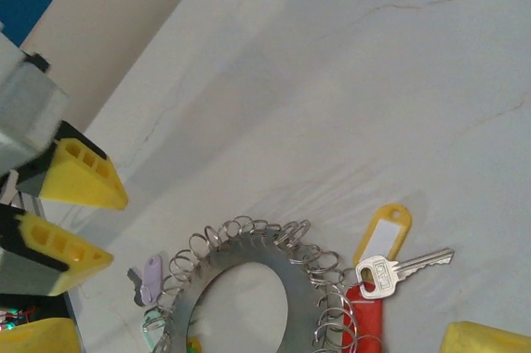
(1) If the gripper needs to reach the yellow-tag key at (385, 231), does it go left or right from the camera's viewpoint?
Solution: right
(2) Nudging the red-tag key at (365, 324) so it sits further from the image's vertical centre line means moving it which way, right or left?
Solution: right
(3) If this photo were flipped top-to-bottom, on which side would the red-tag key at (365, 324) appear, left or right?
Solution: right
